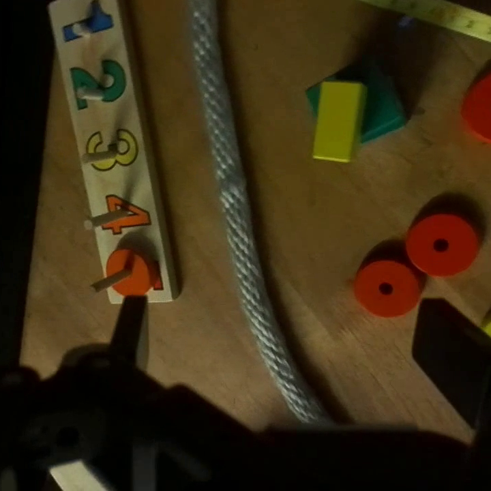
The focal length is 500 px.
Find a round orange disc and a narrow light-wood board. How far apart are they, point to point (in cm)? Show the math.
Round orange disc: at (389, 285), depth ≈ 29.2 cm
Narrow light-wood board: at (107, 120), depth ≈ 33.7 cm
Gap in the image plane ≈ 20.3 cm
Depth gap = 33.7 - 29.2 = 4.5 cm
Distance = √(gap in the image plane² + depth gap²) = √(20.3² + 4.5²) = 20.8 cm
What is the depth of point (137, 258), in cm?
34.4
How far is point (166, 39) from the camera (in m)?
0.32
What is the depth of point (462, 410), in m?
0.14
